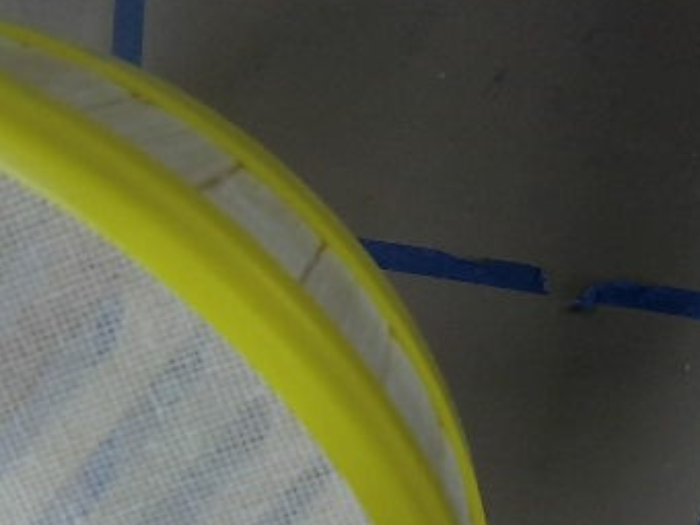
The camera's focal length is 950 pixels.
Report the depth value at point column 355, row 381. around 11.5cm
What's the camera depth reading for point column 262, row 468? around 15.6cm
Range to point column 425, row 138? around 33.1cm
